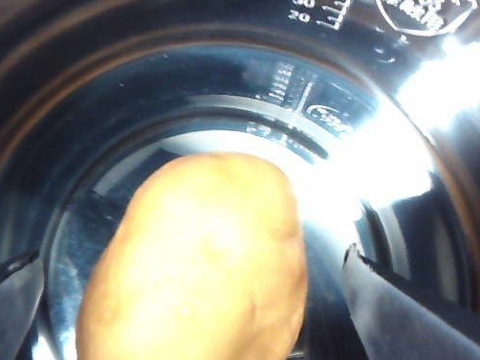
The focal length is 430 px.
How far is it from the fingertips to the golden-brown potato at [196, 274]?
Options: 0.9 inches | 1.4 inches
1.4 inches
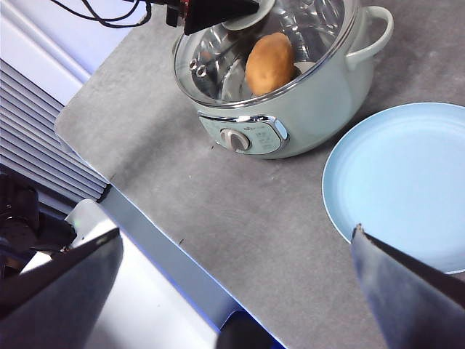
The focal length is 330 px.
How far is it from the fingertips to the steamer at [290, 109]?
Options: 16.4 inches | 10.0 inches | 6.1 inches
10.0 inches
